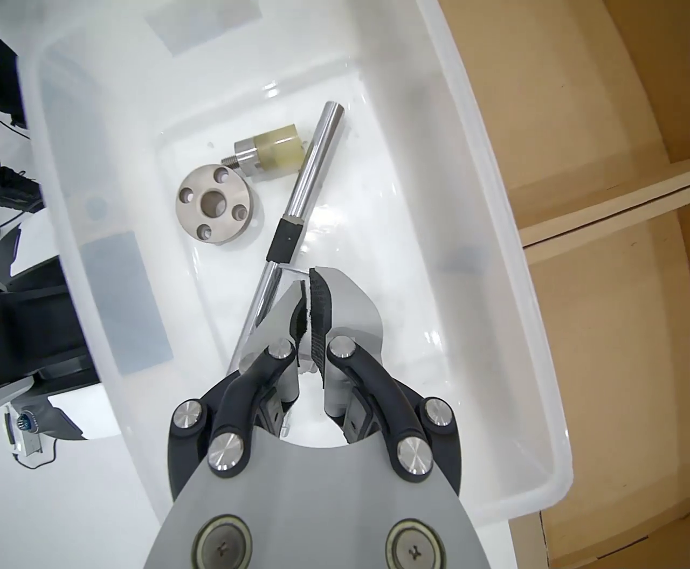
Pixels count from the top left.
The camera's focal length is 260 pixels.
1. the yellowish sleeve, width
roughly 1.2 in
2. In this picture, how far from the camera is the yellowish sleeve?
roughly 7.1 in
